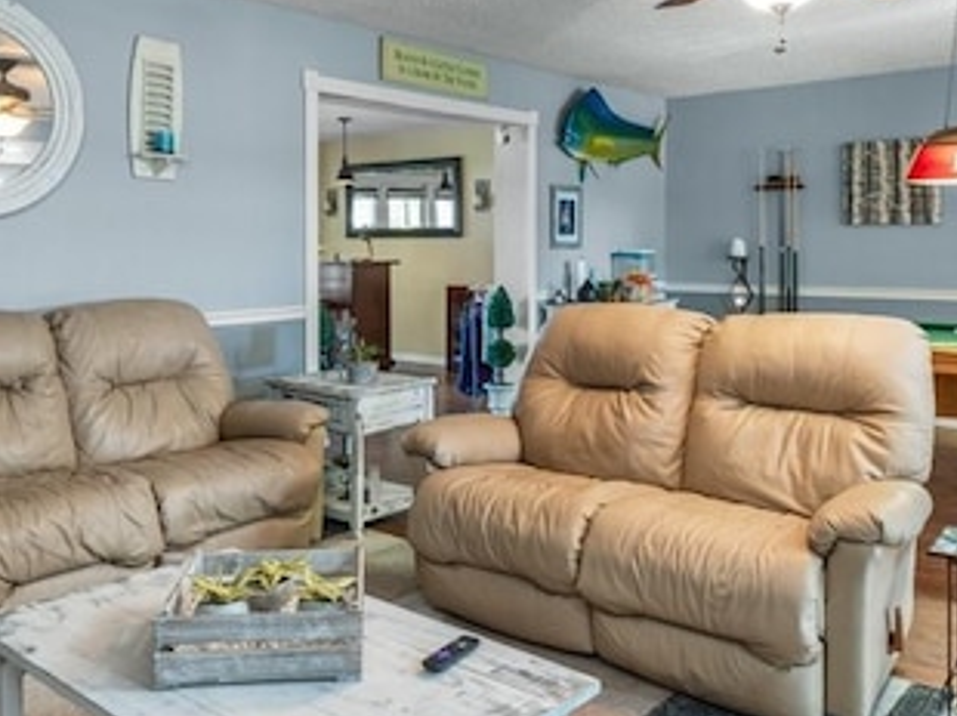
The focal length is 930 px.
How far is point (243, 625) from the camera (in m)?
1.720
